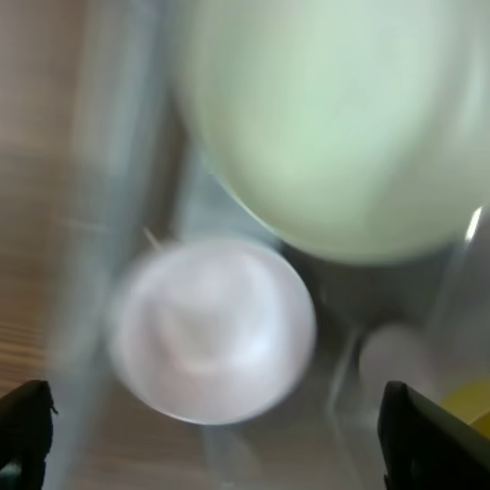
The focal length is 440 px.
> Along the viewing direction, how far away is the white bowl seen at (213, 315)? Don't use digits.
Thirty-two centimetres.
